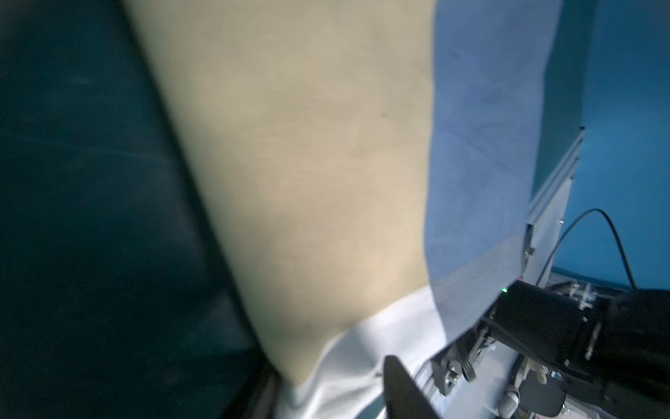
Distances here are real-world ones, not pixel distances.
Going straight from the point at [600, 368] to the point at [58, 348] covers 29.3 centimeters.
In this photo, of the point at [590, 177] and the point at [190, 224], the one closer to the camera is the point at [190, 224].
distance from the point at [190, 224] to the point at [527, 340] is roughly 27.5 centimeters
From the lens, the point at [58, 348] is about 5.3 centimeters away.
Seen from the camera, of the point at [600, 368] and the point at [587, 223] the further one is the point at [587, 223].
